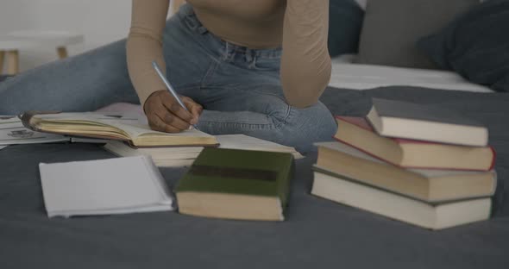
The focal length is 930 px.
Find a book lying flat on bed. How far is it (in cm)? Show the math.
Location: (193, 152)
Opposite edges: (105, 148), (292, 147)
Size in the image = √((292 - 105)² + (148 - 147)²) = 187 px
True size ≈ 26.8 cm
Depth = focal length × true size / size in the image = 930 × 26.8 / 187 = 133.3 cm
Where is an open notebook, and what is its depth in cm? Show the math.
Location: (111, 128)
Opposite edges: (21, 116), (216, 142)
Size in the image = √((216 - 21)² + (142 - 116)²) = 197 px
True size ≈ 28.8 cm
Depth = focal length × true size / size in the image = 930 × 28.8 / 197 = 136.0 cm
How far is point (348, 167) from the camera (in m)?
1.142
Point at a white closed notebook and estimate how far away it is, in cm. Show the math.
Location: (104, 187)
Opposite edges: (42, 187), (166, 187)
Size in the image = 166 - 42 = 124 px
True size ≈ 15.5 cm
Depth = focal length × true size / size in the image = 930 × 15.5 / 124 = 116.2 cm
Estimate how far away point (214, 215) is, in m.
1.110
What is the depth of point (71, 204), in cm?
112.6
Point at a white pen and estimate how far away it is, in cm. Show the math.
Location: (170, 88)
Opposite edges: (152, 61), (198, 129)
Size in the image = √((198 - 152)² + (129 - 61)²) = 82 px
True size ≈ 12.8 cm
Depth = focal length × true size / size in the image = 930 × 12.8 / 82 = 145.2 cm
